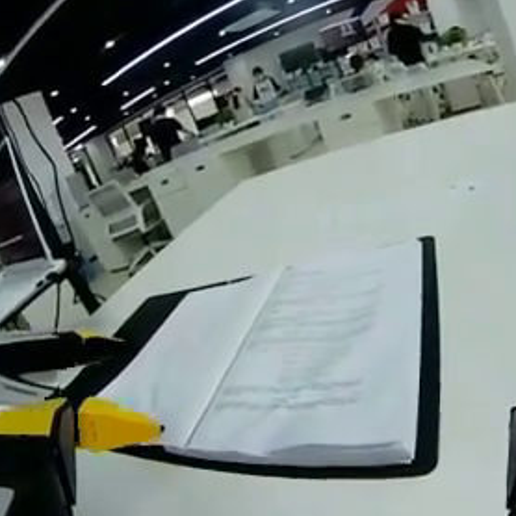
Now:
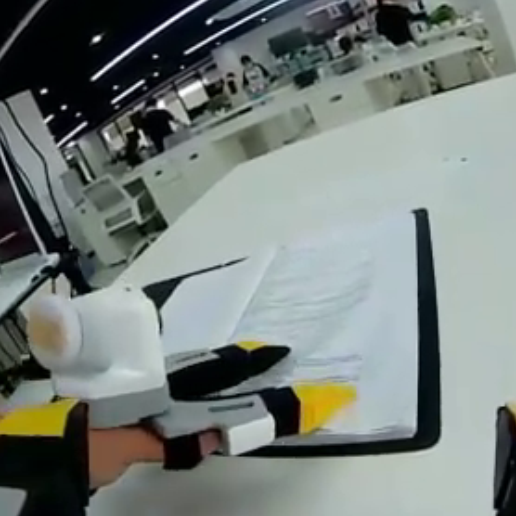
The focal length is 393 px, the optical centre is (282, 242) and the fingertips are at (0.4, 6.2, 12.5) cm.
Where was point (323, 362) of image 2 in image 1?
[325, 386]
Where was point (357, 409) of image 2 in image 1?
[357, 432]
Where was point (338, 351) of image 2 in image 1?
[340, 376]
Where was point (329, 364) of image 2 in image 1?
[331, 388]
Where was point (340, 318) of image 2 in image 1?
[344, 344]
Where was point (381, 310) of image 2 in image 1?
[384, 337]
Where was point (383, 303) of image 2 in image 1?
[387, 330]
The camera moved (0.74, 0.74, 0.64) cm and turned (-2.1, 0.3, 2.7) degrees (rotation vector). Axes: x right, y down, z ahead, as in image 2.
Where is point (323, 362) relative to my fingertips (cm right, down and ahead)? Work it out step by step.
Same point in image 1: (325, 386)
Lens distortion: small
Without the rotation = (325, 386) rotated by (2.1, -0.3, -2.7) degrees = (329, 368)
Disparity in x = 329 - 323 = 6 px, too small to triangulate
Estimated depth ~ 29.7 cm
Right of the camera ~ 3.2 cm
Down from the camera ~ 9.5 cm
Offset = (right, down, depth) - fingertips = (3.2, 9.5, 29.7) - (0.4, 6.2, 12.5) = (2.8, 3.3, 17.2) cm
Would the fingertips close on that exact spot? no
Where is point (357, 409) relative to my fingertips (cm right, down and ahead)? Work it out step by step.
Same point in image 1: (357, 432)
Lens distortion: too large to triangulate
Estimated depth ~ 24.0 cm
Right of the camera ~ 4.9 cm
Down from the camera ~ 11.1 cm
Offset = (right, down, depth) - fingertips = (4.9, 11.1, 24.0) - (0.4, 6.2, 12.5) = (4.5, 4.9, 11.5) cm
Would the fingertips close on that exact spot? no
